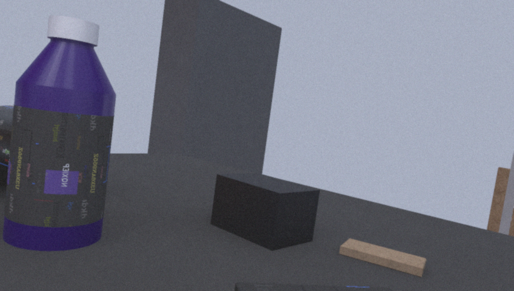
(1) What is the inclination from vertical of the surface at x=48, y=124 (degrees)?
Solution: about 0°
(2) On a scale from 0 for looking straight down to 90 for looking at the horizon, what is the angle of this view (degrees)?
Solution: about 85°
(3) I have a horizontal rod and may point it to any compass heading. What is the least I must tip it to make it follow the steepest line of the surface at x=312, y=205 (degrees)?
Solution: about 90°
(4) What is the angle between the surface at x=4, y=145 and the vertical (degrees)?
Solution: about 13°
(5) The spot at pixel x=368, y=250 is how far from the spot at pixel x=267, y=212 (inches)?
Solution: about 3.2 in
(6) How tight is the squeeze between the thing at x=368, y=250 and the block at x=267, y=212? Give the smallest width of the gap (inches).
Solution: about 1.1 in
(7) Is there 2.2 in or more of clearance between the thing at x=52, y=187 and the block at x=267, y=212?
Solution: yes
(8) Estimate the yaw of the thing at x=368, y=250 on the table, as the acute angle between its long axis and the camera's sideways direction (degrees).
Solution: about 28°
